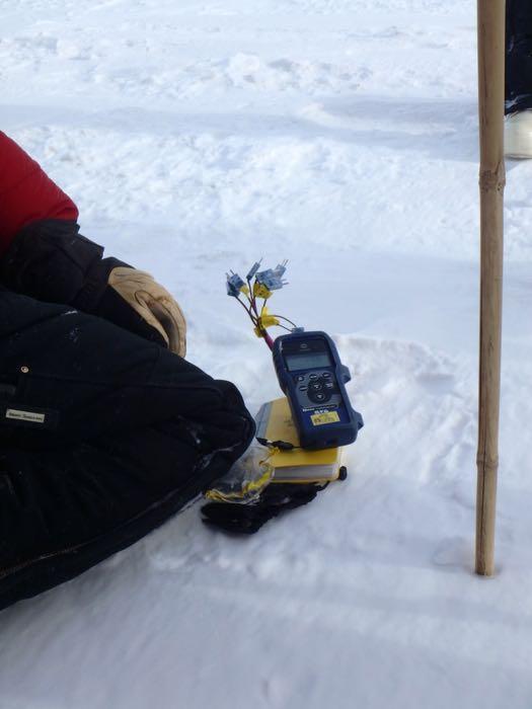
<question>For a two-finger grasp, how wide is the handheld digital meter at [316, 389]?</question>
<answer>roughly 0.09 m</answer>
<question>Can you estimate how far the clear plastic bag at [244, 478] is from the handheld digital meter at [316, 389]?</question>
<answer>roughly 0.17 m</answer>
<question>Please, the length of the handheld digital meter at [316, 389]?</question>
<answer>roughly 0.17 m</answer>
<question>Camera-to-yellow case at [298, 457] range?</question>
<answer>roughly 1.70 m</answer>
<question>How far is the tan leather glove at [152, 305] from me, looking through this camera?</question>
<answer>roughly 1.81 m</answer>
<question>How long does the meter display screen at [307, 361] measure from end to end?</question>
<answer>roughly 0.06 m</answer>
